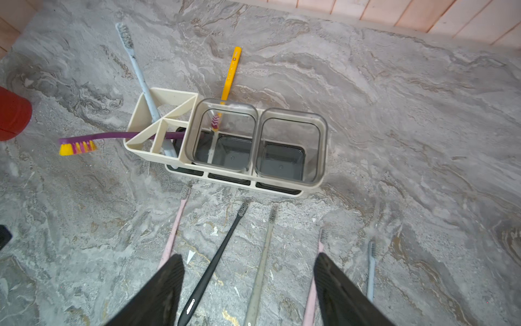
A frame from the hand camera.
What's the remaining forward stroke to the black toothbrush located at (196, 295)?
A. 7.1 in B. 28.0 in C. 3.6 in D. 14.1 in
C
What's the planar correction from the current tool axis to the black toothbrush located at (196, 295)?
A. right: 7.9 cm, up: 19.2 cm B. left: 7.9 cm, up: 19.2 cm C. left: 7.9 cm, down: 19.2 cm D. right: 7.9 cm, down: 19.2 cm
C
